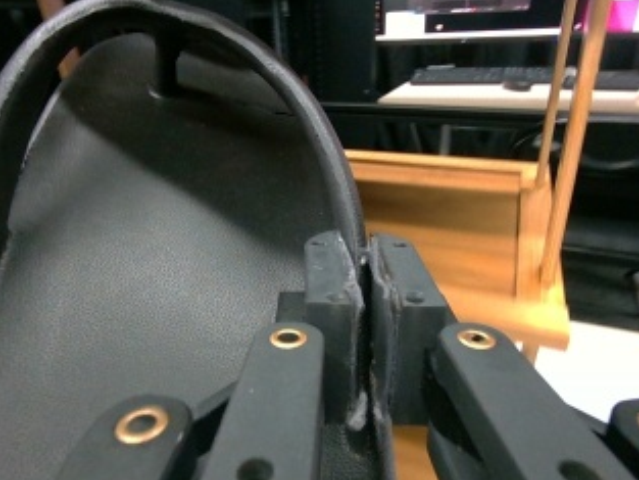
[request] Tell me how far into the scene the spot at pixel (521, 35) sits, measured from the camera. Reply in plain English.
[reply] That's 141.0 centimetres.
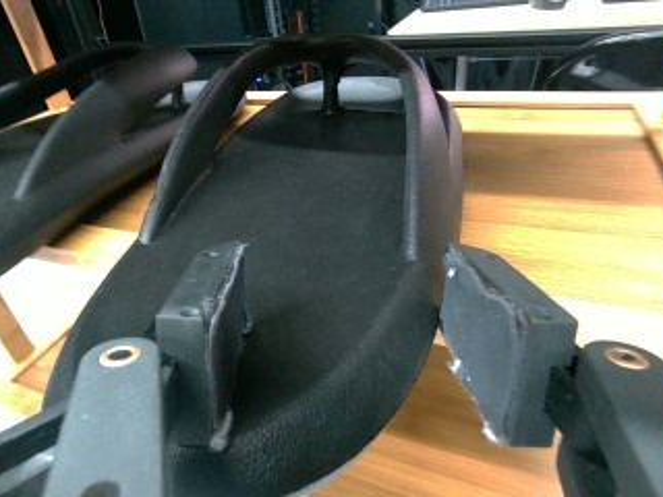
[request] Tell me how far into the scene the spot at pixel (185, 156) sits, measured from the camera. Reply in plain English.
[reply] That's 19.5 centimetres.
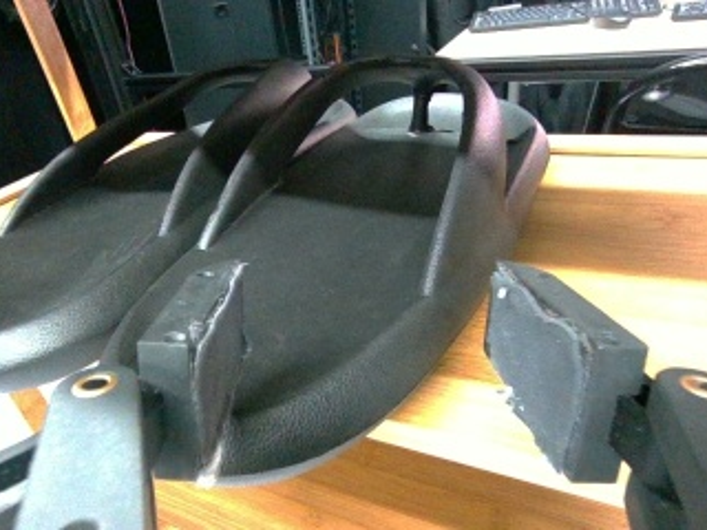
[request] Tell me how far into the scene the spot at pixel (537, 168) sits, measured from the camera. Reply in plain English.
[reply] That's 21.1 centimetres.
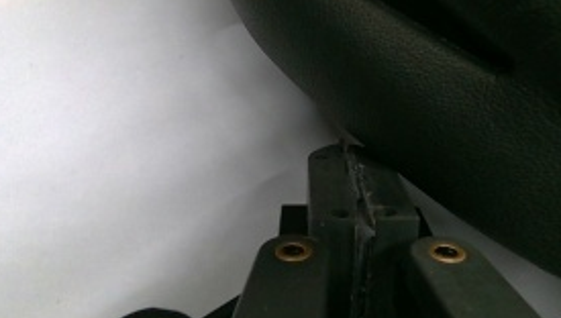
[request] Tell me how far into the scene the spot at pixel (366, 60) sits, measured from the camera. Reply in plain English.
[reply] That's 8.3 centimetres.
